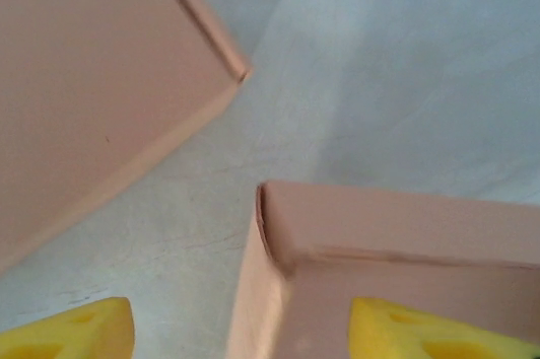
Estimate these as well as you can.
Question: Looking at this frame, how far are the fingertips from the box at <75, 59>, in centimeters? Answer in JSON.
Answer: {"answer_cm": 9.8}

